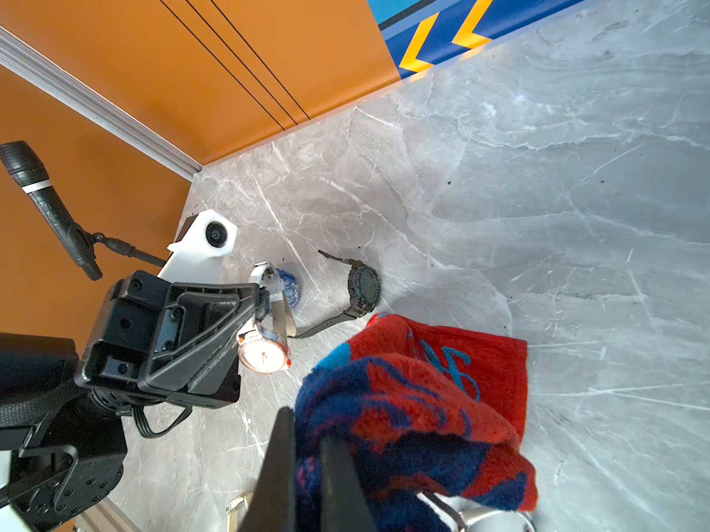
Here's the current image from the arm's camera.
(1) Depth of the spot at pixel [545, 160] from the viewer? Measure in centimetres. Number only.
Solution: 34.5
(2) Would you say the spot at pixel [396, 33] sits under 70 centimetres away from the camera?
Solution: yes
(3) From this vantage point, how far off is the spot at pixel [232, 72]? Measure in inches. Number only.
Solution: 20.9
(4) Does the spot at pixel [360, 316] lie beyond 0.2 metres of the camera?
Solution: yes
